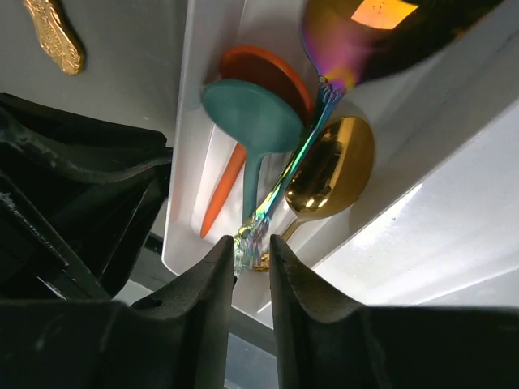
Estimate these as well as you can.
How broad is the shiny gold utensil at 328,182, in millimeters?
30 mm
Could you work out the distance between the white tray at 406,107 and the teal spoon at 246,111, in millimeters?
59 mm
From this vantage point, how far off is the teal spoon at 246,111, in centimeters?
12.1 cm
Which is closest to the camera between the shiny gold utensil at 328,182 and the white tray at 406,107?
the white tray
